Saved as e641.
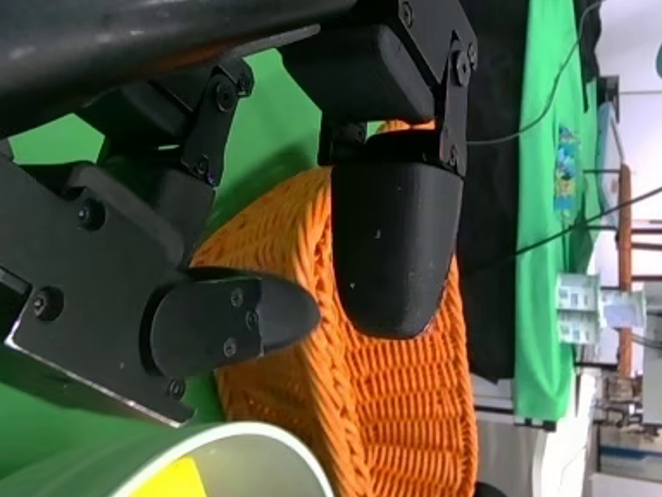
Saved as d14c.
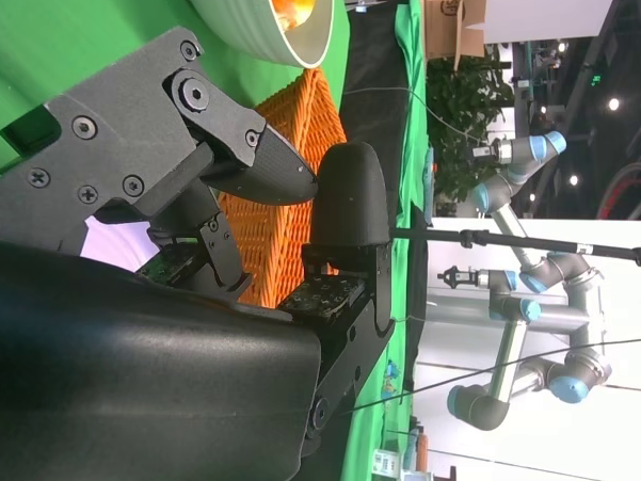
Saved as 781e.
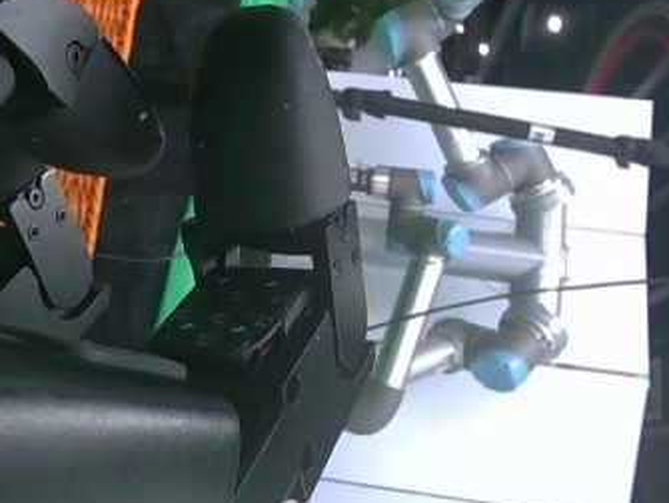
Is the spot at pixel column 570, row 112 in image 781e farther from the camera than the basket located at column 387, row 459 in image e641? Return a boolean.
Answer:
true
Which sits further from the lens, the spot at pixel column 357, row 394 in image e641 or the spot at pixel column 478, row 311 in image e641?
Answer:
the spot at pixel column 478, row 311 in image e641
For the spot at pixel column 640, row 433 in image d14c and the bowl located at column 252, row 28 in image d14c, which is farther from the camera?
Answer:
the spot at pixel column 640, row 433 in image d14c
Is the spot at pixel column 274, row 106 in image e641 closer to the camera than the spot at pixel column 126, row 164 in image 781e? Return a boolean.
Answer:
false
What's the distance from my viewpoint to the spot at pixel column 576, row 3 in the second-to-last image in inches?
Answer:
80.5 in
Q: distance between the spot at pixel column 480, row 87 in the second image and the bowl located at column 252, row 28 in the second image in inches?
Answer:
146.0 in
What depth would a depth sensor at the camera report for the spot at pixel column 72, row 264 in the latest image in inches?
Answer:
6.8 in
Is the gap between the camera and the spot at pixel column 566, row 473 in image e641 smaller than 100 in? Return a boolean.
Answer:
true
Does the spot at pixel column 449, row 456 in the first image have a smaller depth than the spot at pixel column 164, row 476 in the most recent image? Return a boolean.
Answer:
false
